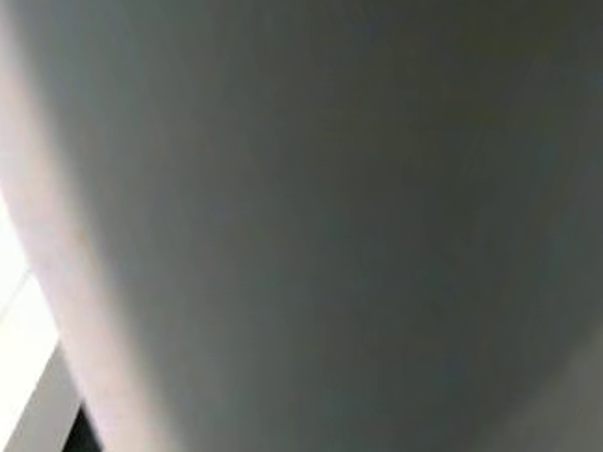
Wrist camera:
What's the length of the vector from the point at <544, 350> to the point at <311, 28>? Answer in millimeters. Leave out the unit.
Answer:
25
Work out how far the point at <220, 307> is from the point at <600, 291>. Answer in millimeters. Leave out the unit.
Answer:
25
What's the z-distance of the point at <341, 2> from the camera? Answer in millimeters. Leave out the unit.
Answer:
40
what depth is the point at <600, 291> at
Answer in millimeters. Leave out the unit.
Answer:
47
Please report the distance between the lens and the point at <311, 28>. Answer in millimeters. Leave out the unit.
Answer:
41
